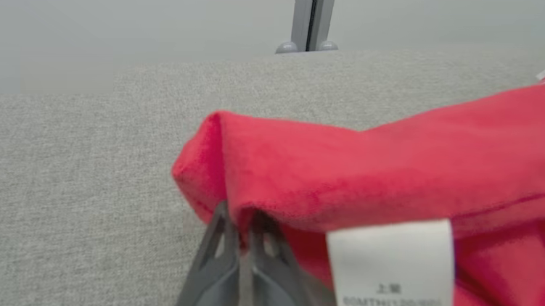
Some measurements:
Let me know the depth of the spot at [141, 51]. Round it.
About 0.58 metres.
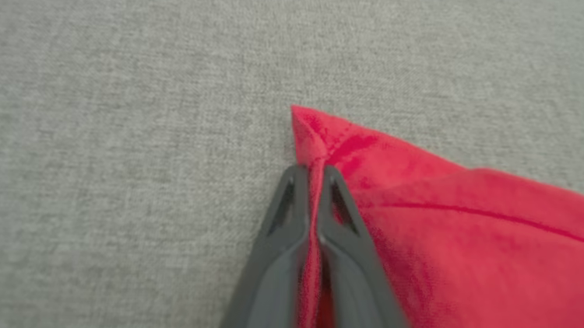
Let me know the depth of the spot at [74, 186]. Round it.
About 0.09 metres.
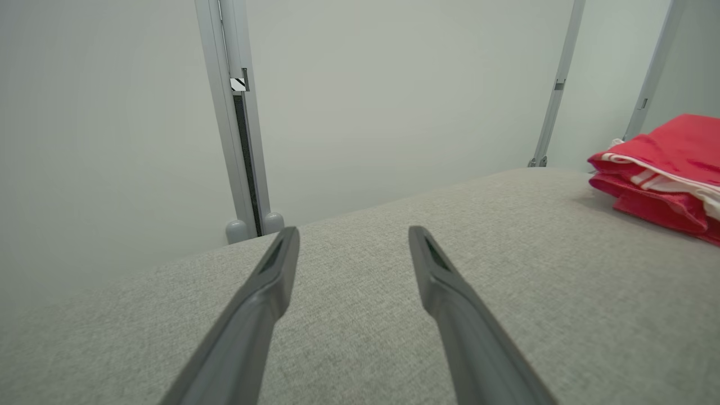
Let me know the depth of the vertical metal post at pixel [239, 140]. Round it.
About 0.49 metres.
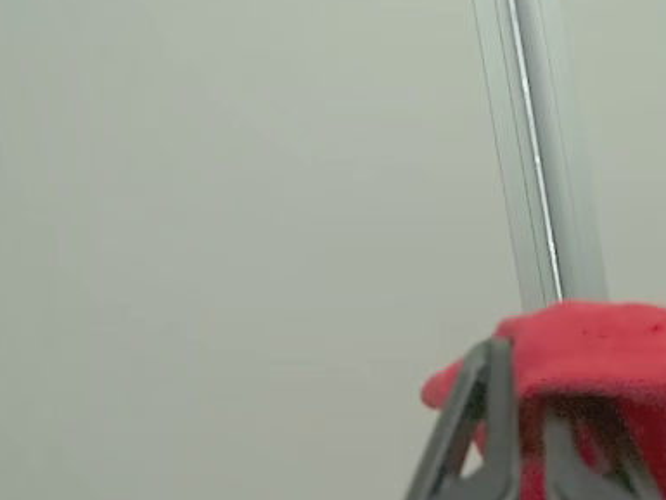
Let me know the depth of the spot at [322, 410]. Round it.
About 0.65 metres.
